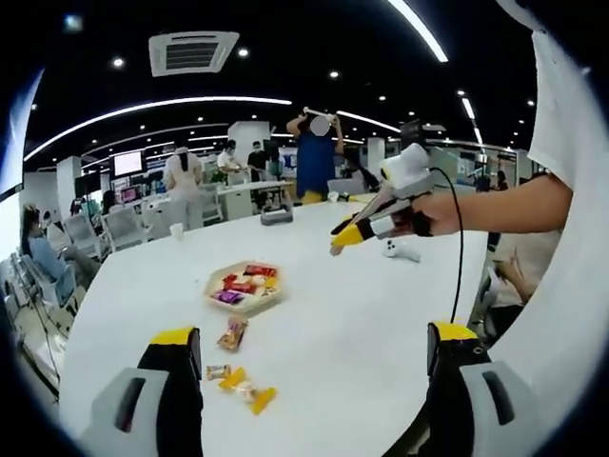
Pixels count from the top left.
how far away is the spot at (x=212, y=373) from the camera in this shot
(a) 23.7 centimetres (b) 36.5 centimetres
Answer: (a)
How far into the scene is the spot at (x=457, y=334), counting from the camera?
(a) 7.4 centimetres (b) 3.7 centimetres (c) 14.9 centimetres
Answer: (a)
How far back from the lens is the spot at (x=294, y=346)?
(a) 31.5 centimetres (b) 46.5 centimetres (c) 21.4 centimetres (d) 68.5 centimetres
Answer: (a)
